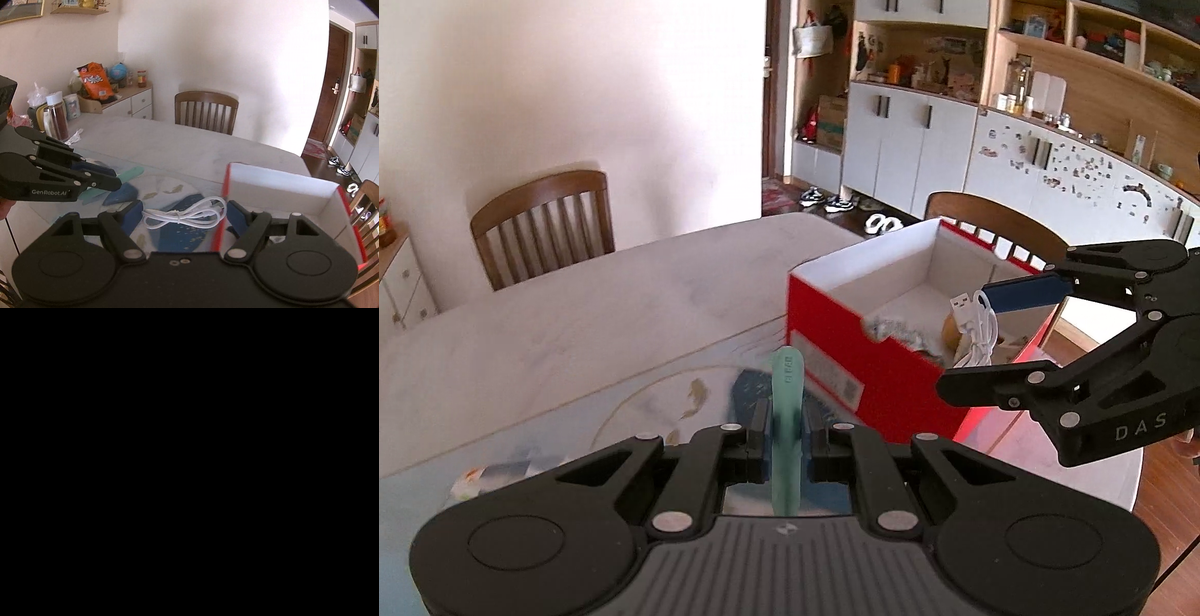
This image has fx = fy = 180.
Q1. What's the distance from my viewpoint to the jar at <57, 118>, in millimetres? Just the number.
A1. 530

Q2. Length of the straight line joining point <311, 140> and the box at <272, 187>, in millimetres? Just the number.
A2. 3007

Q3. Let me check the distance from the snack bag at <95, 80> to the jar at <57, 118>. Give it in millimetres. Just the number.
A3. 383

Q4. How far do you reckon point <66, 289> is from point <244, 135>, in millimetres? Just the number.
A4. 1411

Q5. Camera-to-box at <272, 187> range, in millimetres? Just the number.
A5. 342

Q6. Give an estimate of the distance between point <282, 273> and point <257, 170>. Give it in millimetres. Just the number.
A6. 312

